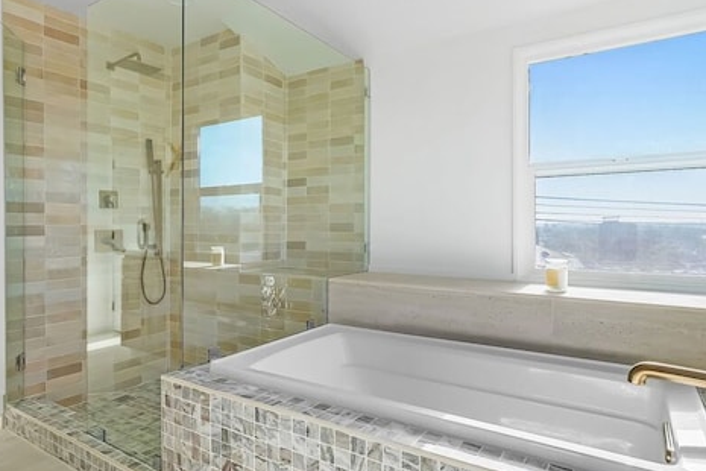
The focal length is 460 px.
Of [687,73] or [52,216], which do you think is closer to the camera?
[687,73]

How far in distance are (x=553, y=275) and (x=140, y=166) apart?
6.70 feet

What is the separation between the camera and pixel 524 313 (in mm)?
2093

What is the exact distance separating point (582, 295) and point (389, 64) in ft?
5.57

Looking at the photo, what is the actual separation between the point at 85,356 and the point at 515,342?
7.28 feet

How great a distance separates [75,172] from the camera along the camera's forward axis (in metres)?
2.57

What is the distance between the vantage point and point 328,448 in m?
1.29

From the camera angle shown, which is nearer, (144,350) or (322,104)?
(144,350)

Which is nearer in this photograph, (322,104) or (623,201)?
(623,201)

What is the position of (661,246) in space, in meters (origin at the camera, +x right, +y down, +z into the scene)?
(1.44, 0.05, 2.20)

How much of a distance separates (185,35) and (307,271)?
1343 mm

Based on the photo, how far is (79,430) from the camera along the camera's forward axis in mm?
2157

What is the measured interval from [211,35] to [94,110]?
800 mm

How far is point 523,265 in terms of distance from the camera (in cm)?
246

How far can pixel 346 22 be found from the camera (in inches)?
103

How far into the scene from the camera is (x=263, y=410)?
4.65 ft

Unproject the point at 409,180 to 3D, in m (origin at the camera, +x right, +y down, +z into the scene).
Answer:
(0.33, -0.33, 2.75)

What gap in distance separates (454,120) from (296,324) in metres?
1.43

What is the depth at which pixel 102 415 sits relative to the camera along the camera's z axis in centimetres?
220

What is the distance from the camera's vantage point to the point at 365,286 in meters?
2.50

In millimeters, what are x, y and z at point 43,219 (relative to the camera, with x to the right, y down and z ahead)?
(-1710, -89, 2521)
